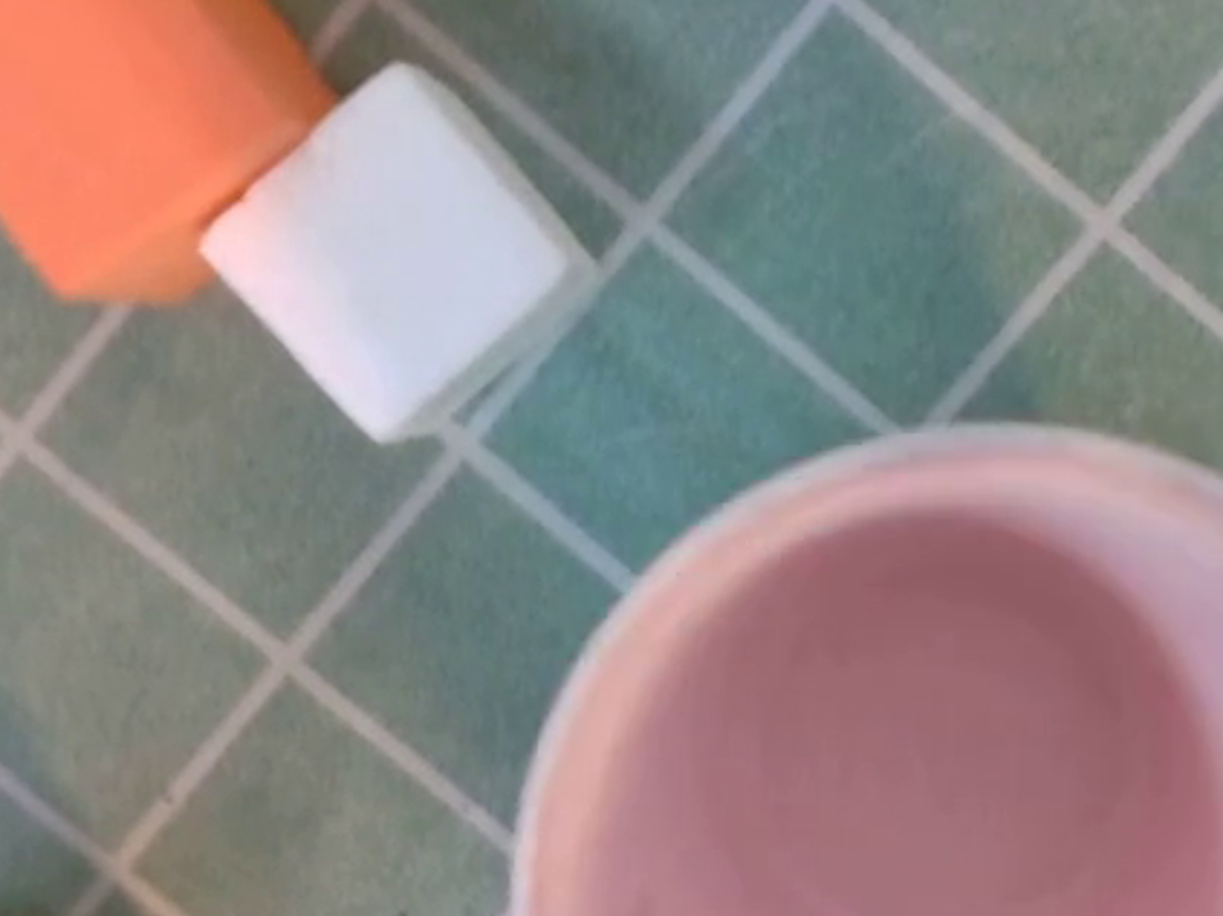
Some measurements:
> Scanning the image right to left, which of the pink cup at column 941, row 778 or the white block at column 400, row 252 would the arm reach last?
the white block
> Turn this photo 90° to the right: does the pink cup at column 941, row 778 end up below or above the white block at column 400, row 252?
below
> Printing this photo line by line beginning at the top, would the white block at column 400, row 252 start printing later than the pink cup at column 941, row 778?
no
